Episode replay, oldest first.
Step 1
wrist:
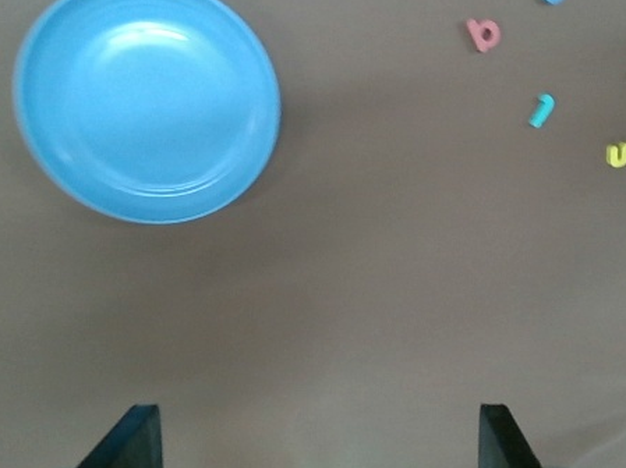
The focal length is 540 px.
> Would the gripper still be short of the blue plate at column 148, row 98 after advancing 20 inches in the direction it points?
no
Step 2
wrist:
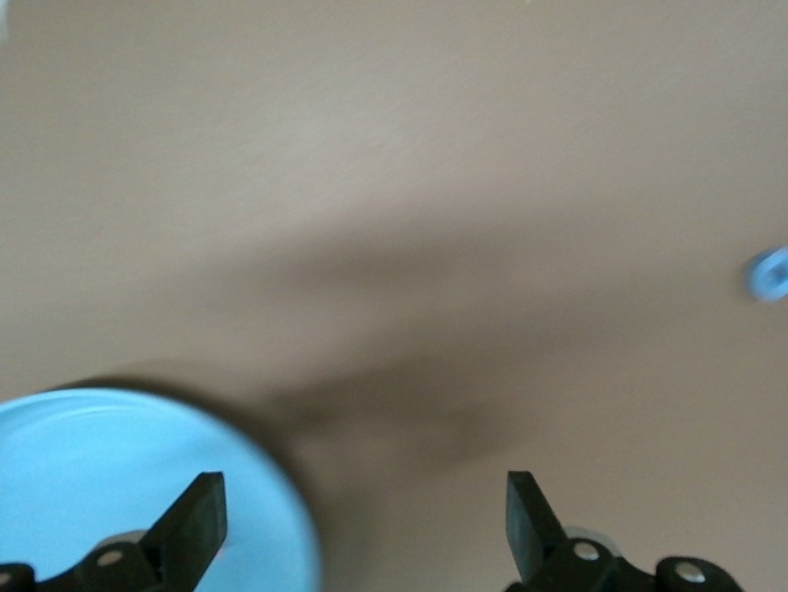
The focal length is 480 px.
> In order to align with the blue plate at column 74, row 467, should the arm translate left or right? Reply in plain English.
Compared with the jaws, the blue plate at column 74, row 467 is off to the left.
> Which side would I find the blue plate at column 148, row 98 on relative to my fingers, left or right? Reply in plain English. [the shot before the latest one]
To grasp the blue plate at column 148, row 98, the jaws have to slide left.
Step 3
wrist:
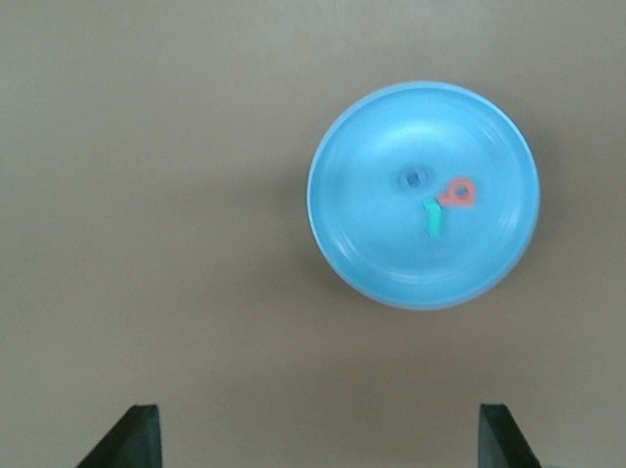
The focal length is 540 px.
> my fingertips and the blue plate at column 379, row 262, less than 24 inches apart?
yes
